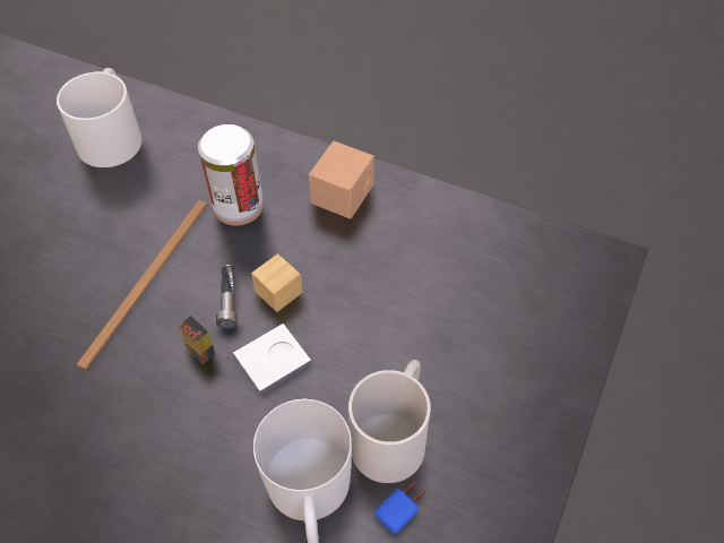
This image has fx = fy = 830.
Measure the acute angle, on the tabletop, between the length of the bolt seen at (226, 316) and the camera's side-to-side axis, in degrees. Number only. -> 86
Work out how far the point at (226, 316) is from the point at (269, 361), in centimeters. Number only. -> 7
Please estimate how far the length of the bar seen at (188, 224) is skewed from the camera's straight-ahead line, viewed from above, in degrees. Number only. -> 26
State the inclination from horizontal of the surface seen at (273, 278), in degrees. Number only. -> 0
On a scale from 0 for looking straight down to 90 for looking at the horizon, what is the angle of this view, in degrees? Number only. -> 35
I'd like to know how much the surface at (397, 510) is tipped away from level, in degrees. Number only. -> 1
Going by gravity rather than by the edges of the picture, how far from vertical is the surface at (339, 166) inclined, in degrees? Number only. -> 90
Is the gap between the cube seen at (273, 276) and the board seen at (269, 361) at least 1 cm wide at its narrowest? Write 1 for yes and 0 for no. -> 1
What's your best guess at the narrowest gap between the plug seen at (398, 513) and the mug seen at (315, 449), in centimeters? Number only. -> 3
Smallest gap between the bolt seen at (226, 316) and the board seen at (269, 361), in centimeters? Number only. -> 3
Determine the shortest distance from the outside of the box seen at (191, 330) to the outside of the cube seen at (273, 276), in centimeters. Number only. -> 9
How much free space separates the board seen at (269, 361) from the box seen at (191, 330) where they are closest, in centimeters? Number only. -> 2
